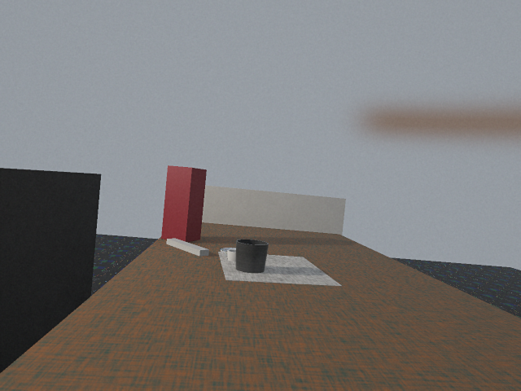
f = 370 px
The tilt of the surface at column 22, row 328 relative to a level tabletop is 90 deg.
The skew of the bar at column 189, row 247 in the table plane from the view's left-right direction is 47 deg.
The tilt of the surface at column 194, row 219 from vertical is 0 deg.
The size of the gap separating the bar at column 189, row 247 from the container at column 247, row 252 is 0.11m.
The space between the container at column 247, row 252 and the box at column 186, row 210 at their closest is 0.26m.
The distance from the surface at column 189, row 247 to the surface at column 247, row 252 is 0.20m.
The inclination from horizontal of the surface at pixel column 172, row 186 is 90 deg.
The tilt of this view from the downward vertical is 88 deg.
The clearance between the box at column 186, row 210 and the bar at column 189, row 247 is 0.03m.
